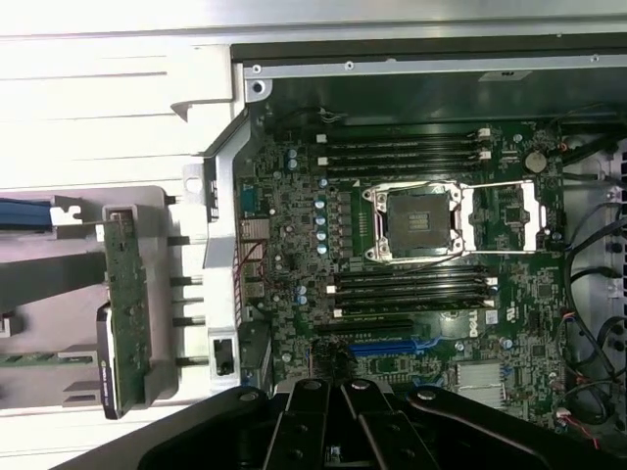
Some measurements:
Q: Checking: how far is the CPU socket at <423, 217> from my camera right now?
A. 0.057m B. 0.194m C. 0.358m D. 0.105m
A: C
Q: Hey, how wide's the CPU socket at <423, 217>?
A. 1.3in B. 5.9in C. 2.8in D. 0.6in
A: C
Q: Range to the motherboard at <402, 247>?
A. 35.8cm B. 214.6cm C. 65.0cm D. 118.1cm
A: A
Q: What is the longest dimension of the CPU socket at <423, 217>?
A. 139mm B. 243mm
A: A
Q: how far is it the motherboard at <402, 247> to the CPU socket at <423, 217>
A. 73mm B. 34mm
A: B
